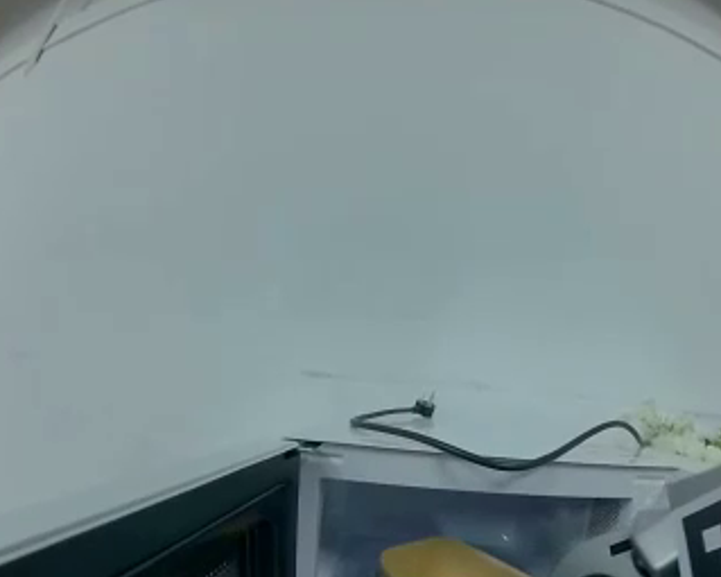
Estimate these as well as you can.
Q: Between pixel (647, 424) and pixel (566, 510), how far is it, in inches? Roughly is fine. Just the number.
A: 12
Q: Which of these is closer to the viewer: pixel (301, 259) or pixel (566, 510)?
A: pixel (566, 510)
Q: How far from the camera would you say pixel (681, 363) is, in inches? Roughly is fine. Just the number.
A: 20
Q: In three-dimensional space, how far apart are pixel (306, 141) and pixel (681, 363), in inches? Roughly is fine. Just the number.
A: 34
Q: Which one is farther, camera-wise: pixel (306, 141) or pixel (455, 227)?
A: pixel (306, 141)
